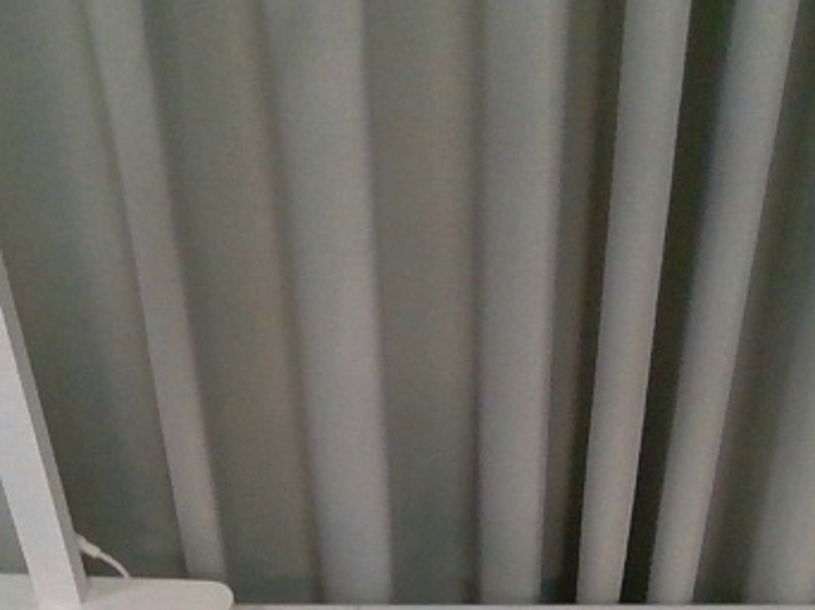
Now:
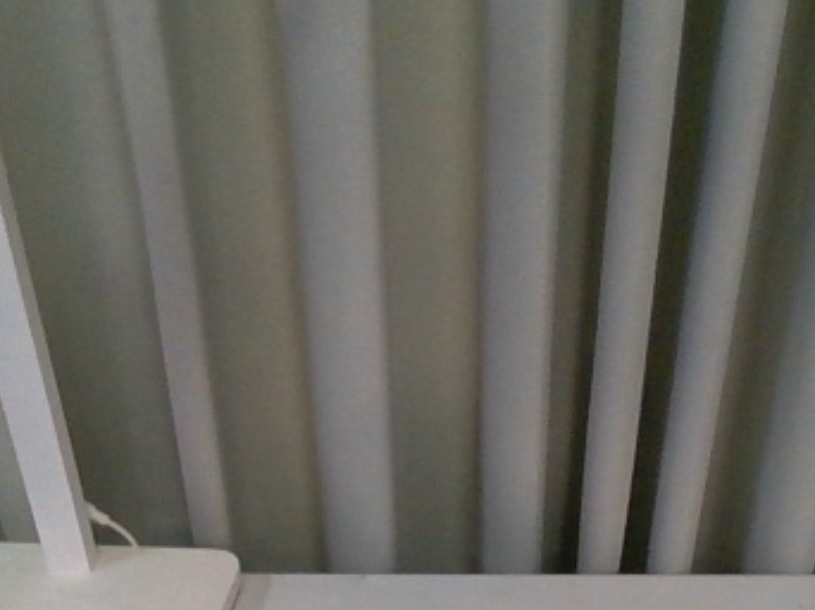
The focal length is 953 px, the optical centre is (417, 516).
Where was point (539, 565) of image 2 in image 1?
[538, 591]
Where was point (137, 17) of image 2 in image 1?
[122, 39]
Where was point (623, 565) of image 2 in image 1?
[623, 592]
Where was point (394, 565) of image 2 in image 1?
[390, 591]
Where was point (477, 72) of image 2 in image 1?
[475, 94]
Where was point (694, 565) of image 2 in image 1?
[696, 592]
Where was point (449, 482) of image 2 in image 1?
[446, 506]
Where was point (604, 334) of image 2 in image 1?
[605, 361]
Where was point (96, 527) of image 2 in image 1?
[87, 559]
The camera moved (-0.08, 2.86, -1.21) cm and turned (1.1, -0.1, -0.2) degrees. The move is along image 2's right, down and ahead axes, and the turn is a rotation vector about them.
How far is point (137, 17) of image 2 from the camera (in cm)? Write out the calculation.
Match in image 1: (122, 39)
Lens distortion: small
With the camera's turn undone = (122, 39) rotated by (-1.1, 0.1, 0.2) degrees = (128, 61)
Disparity in y = 61 - 17 = 44 px
Pixels from centre = 61 - 516 = -455 px
Depth = (focal length · move down - pixels from centre · move ahead) / disparity = (953 · 2.86 - (-455) · (-1.21)) / 44 = (2725.58 - 550.55) / 44 = 2175.03 / 44 = 49.4 cm
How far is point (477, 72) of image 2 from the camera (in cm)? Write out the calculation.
Match in image 1: (475, 94)
Lens distortion: small
With the camera's turn undone = (475, 94) rotated by (-1.1, 0.1, 0.2) degrees = (478, 116)
Disparity in y = 116 - 72 = 44 px
Pixels from centre = 116 - 516 = -400 px
Depth = (focal length · move down - pixels from centre · move ahead) / disparity = (953 · 2.86 - (-400) · (-1.21)) / 44 = (2725.58 - 484) / 44 = 2241.58 / 44 = 50.9 cm
